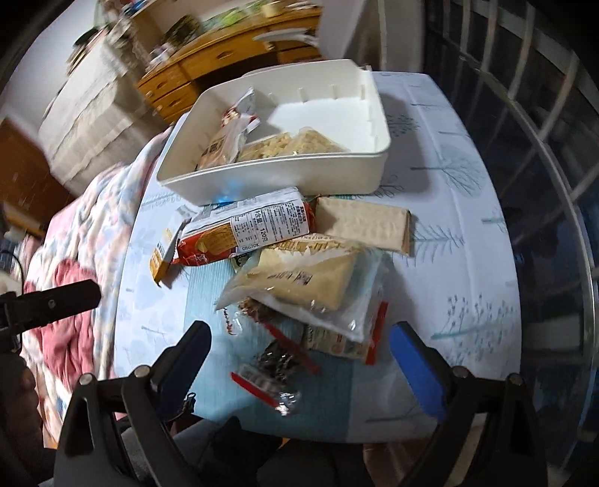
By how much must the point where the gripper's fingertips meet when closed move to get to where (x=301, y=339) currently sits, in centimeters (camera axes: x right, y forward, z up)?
(0.0, 11.6, -5.4)

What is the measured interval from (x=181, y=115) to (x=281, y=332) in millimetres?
1453

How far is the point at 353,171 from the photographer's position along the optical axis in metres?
0.230

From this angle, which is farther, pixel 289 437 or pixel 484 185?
pixel 484 185

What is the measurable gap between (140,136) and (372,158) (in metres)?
1.554

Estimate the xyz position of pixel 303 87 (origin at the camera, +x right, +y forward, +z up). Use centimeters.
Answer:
(0.5, 33.7, 31.4)

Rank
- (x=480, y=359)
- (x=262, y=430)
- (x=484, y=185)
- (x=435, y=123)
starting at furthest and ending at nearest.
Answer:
(x=435, y=123), (x=484, y=185), (x=262, y=430), (x=480, y=359)

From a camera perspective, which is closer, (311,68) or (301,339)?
(301,339)

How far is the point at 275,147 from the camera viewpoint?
0.308m

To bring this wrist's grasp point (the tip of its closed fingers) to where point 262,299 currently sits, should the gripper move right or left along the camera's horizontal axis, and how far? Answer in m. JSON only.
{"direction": "left", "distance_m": 0.032}

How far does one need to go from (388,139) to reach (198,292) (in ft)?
0.996

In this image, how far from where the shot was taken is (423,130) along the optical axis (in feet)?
0.971

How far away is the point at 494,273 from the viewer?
8.29 inches

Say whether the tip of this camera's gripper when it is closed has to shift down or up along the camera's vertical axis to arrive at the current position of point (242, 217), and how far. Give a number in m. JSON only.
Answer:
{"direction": "up", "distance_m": 0.079}

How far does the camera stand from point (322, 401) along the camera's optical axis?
0.718ft

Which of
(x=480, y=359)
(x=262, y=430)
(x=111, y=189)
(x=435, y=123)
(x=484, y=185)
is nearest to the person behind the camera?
(x=480, y=359)

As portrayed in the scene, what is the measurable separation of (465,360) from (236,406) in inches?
11.09

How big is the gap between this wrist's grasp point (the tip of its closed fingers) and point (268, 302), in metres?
0.064

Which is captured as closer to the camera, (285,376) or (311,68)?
(285,376)

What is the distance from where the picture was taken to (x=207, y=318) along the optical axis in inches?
11.07

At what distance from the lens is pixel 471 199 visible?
9.65 inches

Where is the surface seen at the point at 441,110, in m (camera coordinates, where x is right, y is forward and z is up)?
(0.264, 0.302, 0.277)

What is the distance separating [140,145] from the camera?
1.125 m

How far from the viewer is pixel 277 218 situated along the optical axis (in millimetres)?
235

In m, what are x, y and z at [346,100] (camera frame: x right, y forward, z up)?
(0.086, 0.348, 0.293)

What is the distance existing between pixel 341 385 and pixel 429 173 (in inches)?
11.74

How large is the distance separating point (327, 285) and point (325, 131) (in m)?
0.273
